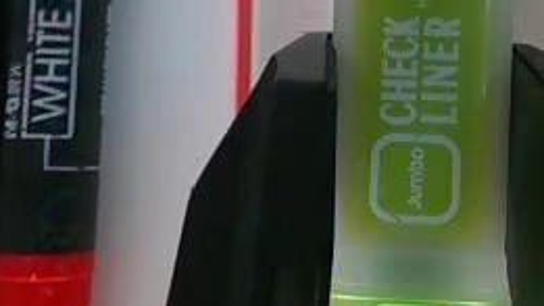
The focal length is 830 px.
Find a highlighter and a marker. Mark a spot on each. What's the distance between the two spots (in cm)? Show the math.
Highlighter: pixel (428, 32), depth ≈ 10.6 cm
Marker: pixel (53, 119), depth ≈ 14.0 cm
Gap across the image ≈ 6.3 cm
Depth gap = 14.0 - 10.6 = 3.4 cm
Total distance = √(gap across the image² + depth gap²) = √(6.3² + 3.4²) = 7.2 cm
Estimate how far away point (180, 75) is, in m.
0.149
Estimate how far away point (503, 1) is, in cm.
10.8
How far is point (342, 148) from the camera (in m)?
0.105
